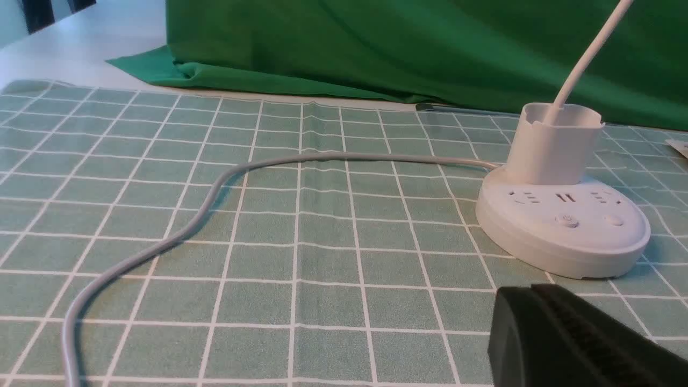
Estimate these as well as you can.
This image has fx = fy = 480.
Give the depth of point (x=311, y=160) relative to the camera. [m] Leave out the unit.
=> 0.490
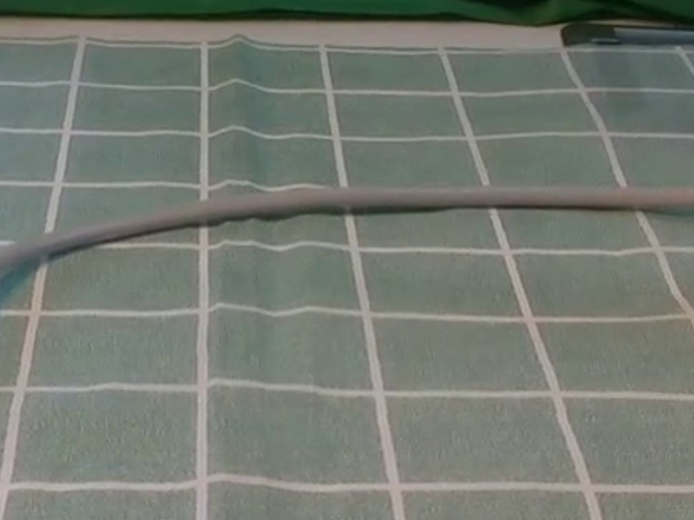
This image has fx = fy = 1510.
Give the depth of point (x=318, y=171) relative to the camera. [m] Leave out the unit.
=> 0.523
